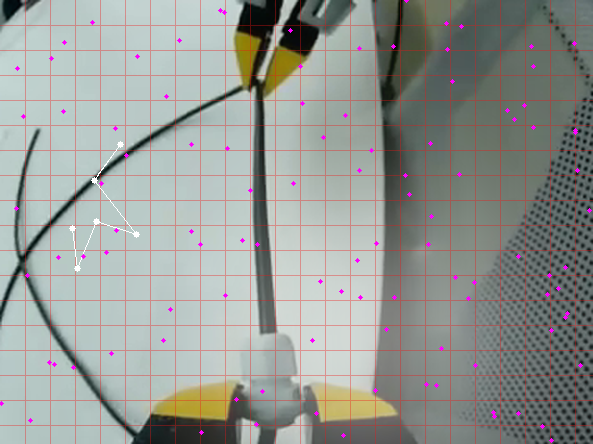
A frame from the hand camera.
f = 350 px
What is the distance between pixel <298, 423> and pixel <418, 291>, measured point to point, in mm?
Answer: Straight-line distance, pixel <298, 423> to pixel <418, 291>: 127mm.
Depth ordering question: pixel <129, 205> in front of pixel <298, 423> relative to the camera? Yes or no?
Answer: No
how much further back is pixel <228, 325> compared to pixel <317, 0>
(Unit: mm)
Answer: With pixel <317, 0> set to zero depth, pixel <228, 325> sits at 56mm.
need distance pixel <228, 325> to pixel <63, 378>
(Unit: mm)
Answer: As the crow flies, pixel <228, 325> to pixel <63, 378> is 173mm.
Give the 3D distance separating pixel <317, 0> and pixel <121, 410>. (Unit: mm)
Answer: The segment joining pixel <317, 0> and pixel <121, 410> has a length of 335mm.
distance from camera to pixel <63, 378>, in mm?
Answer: The range from the camera to pixel <63, 378> is 242mm.
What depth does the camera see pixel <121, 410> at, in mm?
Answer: In camera coordinates, pixel <121, 410> has a depth of 227mm.
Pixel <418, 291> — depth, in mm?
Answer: From the lens, pixel <418, 291> is about 242mm away.
